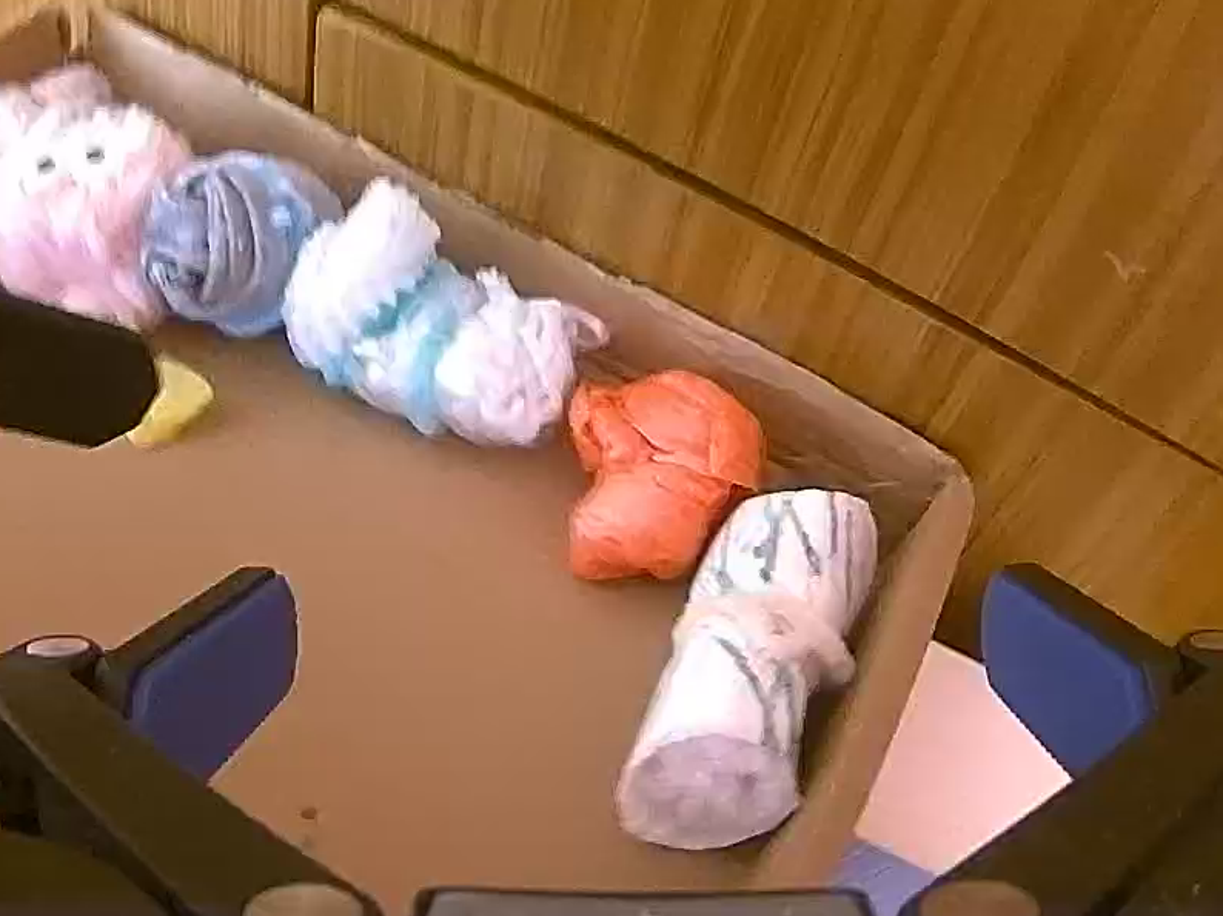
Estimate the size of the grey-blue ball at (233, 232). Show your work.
Physical span ≈ 4.9 cm
Opposite edges: (187, 320), (274, 157)
Apparent span = √((274 - 187)² + (320 - 157)²) = 185 px
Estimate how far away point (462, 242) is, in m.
0.314
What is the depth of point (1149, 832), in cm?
6.1
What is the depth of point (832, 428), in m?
0.288
